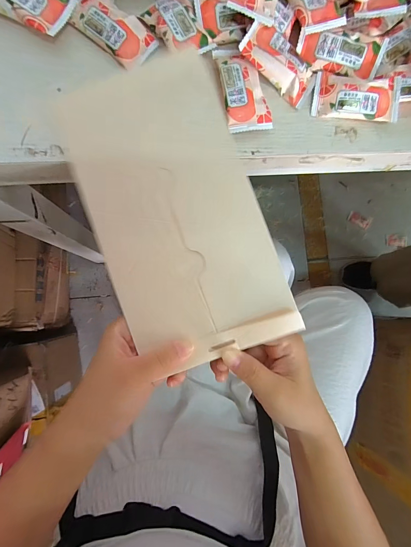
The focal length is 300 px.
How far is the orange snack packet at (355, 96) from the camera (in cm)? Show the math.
Endpoints: (312, 94), (399, 101)
Actual span: about 7.8 cm
Apparent span = sqrt((399 - 312)^2 + (101 - 94)^2) = 87 px
Distance from the camera = focal length * actual span / apparent span = 300 * 7.8 / 87 = 26.9 cm
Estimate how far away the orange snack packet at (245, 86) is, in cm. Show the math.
Endpoints: (233, 49), (252, 131)
Actual span: about 7.2 cm
Apparent span = sqrt((252 - 233)^2 + (131 - 49)^2) = 84 px
Distance from the camera = focal length * actual span / apparent span = 300 * 7.2 / 84 = 25.7 cm
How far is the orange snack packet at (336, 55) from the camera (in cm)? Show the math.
Endpoints: (297, 44), (382, 58)
Actual span: about 7.7 cm
Apparent span = sqrt((382 - 297)^2 + (58 - 44)^2) = 86 px
Distance from the camera = focal length * actual span / apparent span = 300 * 7.7 / 86 = 26.9 cm
